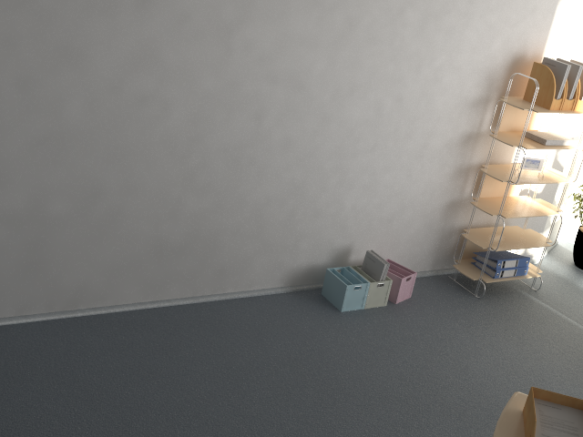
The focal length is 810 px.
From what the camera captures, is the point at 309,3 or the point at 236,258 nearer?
the point at 309,3

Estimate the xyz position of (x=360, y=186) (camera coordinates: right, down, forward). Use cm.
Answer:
(45, -21, 530)

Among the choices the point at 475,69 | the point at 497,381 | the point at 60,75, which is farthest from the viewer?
the point at 475,69

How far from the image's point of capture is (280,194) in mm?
4997

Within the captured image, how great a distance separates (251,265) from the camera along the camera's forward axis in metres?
5.11

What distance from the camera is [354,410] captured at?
4.20 m

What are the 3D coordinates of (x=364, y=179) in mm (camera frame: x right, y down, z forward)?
(479, -252, 5296)

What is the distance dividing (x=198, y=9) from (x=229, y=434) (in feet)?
7.12

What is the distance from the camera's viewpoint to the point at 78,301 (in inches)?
181

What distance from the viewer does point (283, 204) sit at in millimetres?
5042

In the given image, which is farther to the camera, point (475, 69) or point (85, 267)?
point (475, 69)

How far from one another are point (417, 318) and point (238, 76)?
78.3 inches

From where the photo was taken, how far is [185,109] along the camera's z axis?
14.6 feet

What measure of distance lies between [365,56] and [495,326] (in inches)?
78.1

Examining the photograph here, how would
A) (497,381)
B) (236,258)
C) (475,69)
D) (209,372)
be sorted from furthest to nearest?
(475,69)
(236,258)
(497,381)
(209,372)

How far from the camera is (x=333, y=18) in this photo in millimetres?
4676

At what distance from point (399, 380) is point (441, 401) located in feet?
0.88

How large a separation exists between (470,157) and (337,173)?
3.66ft

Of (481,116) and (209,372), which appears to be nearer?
(209,372)

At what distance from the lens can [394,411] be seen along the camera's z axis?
4262mm

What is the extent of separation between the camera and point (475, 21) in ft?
17.1

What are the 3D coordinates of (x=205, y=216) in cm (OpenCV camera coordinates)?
(-51, -1, 479)

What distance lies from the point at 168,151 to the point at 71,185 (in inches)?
22.2
